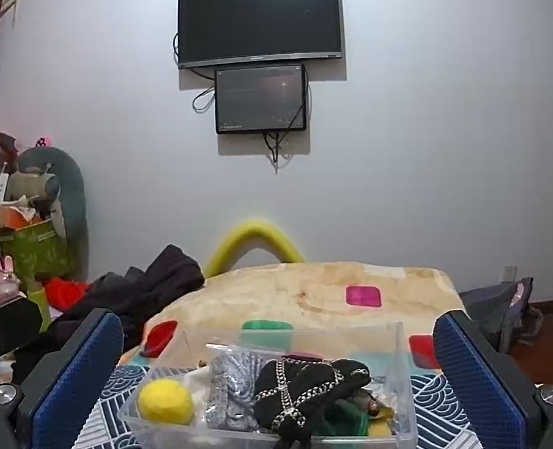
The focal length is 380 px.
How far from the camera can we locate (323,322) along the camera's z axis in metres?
0.757

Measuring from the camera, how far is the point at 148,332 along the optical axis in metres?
0.779

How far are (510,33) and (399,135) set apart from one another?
2.616 feet

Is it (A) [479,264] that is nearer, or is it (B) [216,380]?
(B) [216,380]

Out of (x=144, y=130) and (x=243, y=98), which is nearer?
(x=243, y=98)

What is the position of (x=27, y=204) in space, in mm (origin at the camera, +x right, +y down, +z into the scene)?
(-1210, -89, 1558)

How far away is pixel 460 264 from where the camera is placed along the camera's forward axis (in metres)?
1.677

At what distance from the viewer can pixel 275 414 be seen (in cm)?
26.1

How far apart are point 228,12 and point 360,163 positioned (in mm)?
891

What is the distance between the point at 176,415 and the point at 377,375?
0.750 feet

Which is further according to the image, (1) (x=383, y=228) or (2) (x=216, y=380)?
(1) (x=383, y=228)

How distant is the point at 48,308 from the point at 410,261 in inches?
59.62

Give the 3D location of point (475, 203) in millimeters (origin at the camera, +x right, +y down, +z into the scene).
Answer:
(932, -94, 1600)

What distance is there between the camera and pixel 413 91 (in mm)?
1522

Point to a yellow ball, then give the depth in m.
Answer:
[166,402], 0.287 m

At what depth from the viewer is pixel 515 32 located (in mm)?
1382

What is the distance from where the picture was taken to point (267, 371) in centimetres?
33.1

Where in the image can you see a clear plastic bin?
(158,441)

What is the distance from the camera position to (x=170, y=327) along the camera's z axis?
29.95 inches
